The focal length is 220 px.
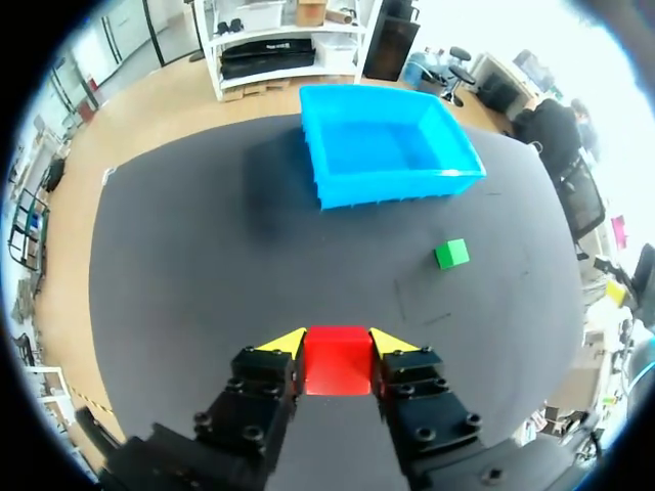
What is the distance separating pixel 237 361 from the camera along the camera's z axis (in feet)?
0.24

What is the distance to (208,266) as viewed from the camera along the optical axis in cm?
22.0

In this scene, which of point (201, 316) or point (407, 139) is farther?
point (407, 139)

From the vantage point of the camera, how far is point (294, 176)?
0.873 ft

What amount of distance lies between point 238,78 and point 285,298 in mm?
1703

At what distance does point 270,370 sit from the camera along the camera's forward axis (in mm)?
70

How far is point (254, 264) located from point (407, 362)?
199mm

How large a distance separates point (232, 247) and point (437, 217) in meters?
0.27

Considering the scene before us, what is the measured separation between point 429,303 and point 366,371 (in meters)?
0.18

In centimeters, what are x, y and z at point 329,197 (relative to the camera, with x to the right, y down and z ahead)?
(-0.9, -5.6, 22.8)

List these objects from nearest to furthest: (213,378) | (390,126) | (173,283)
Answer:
1. (213,378)
2. (173,283)
3. (390,126)

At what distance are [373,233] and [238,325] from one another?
0.618 feet

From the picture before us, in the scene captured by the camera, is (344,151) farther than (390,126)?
No

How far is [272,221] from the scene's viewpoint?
24.6cm

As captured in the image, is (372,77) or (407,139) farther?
(372,77)

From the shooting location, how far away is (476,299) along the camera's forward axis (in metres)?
0.25

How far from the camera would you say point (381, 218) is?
10.41 inches

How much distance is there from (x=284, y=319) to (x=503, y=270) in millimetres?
333

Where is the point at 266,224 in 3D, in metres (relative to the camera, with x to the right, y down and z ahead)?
(-0.083, -0.030, 0.244)

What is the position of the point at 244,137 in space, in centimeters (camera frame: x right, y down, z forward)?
(-14.3, -17.3, 27.6)

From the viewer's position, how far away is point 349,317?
227 millimetres

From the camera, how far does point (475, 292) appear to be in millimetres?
255

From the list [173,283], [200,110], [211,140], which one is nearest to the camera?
[173,283]
